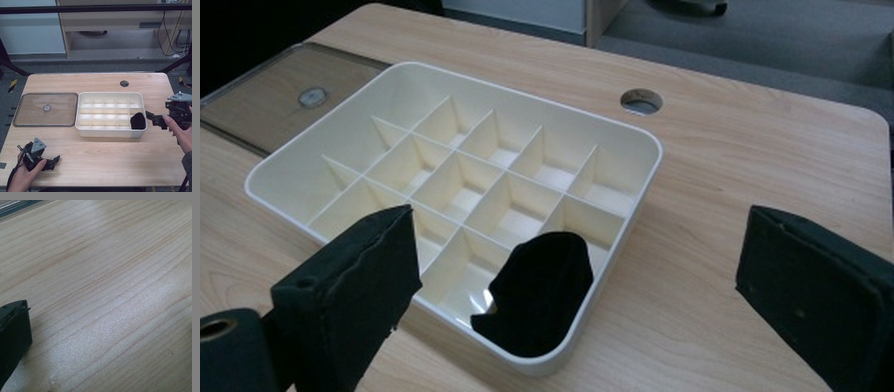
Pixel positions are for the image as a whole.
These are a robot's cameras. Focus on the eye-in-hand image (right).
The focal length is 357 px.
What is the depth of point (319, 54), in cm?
55.1
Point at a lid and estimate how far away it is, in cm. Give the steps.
Position in the image: (289, 90)
Opposite edges: (221, 134), (355, 55)
Apparent size = √((355 − 221)² + (134 − 55)²) = 156 px
Physical size ≈ 20.3 cm
Depth = focal length × physical size ÷ apparent size = 357 × 20.3 ÷ 156 = 46.5 cm
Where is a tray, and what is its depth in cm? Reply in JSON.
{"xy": [646, 147], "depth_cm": 29.1}
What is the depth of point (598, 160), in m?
0.333
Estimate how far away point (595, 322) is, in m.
0.270
